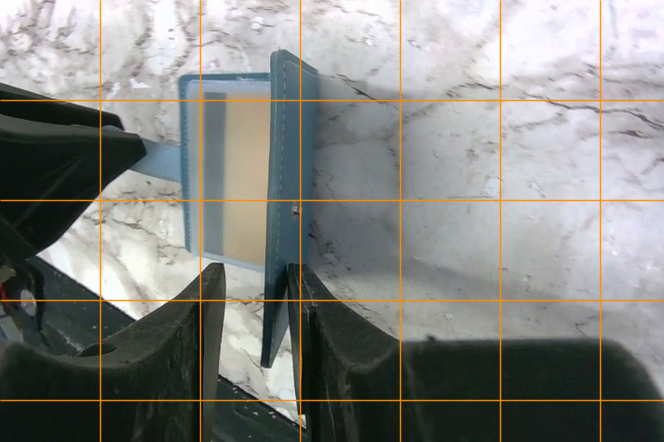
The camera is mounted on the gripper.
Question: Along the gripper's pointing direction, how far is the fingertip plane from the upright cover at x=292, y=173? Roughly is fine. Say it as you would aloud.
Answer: Three centimetres

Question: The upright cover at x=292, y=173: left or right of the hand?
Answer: Right

